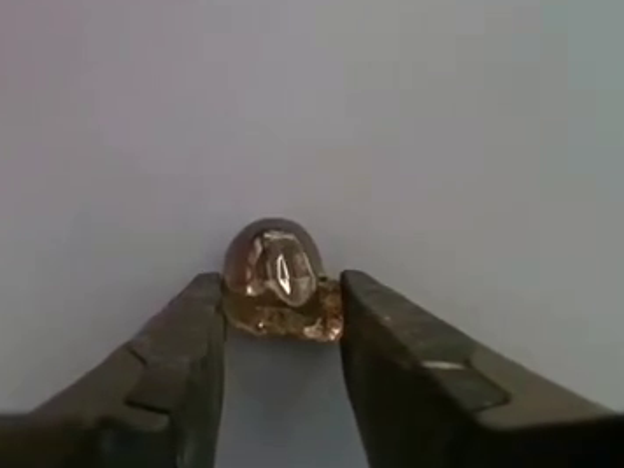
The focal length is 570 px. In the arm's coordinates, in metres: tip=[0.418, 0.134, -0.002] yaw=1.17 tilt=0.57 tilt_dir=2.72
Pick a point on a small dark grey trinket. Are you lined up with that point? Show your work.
Small dark grey trinket: pixel (274, 284)
Going straight down, the gripper lands at: (286, 305)
Gap right in the image ≈ -0.003 m
Gap up in the image ≈ 0.003 m
Image right, in the arm's axes = (cos(yaw), sin(yaw)) = (cos(1.17), sin(1.17)) = (0.390, 0.921)
Image up, in the arm's axes = (-sin(yaw), cos(yaw)) = (-0.921, 0.390)
Move = gap right × image right + gap up × image up = -0.003 × (0.390, 0.921) + 0.003 × (-0.921, 0.390) = (-0.004, -0.002) m
Target = tip + move = (0.418, 0.134) + (-0.004, -0.002) = (0.414, 0.132) m
Length of the move = √((-0.004)² + (-0.002)²) = 0.004 m
Lined up (within 0.02 m)? 0.004 < 0.02, so yes
